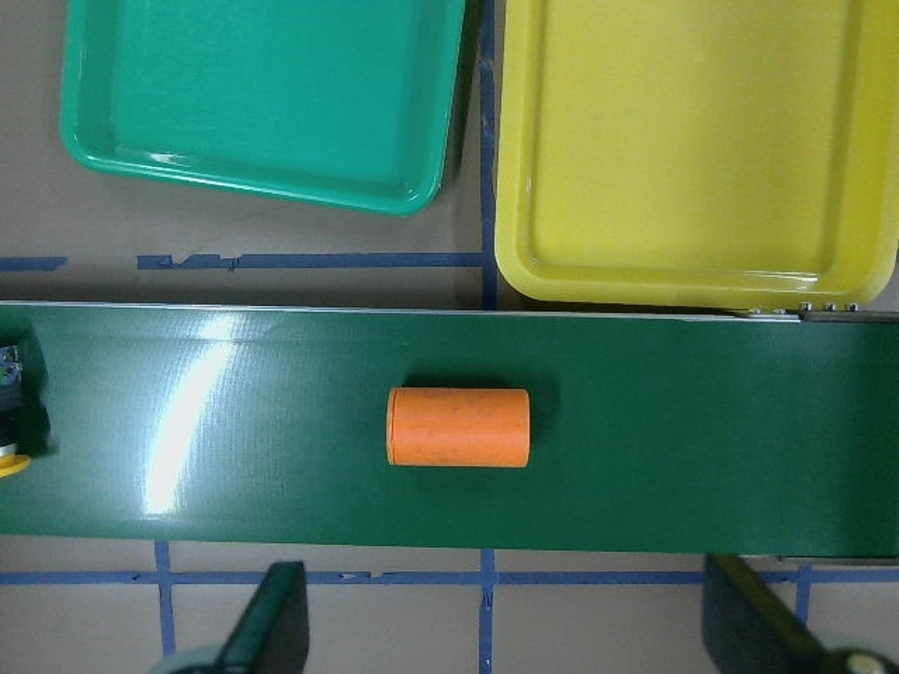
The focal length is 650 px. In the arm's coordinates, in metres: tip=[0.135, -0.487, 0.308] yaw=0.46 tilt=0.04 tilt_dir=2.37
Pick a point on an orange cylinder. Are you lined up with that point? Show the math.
Orange cylinder: pixel (438, 427)
Going straight down, the gripper lands at: (480, 413)
Error right in the picture ≈ -0.024 m
Error up in the picture ≈ -0.007 m
Picture right, in the arm's axes = (cos(yaw), sin(yaw)) = (cos(0.46), sin(0.46)) = (0.896, 0.444)
Picture up, in the arm's axes = (-sin(yaw), cos(yaw)) = (-0.444, 0.896)
Move = error right × picture right + error up × picture up = -0.024 × (0.896, 0.444) + (-0.007) × (-0.444, 0.896) = (-0.018, -0.017) m
New position = tip + move = (0.135, -0.487) + (-0.018, -0.017) = (0.117, -0.504) m
Distance to move = √((-0.018)² + (-0.017)²) = 0.025 m
Lined up (within 0.02 m)? 0.025 ≥ 0.02, so no
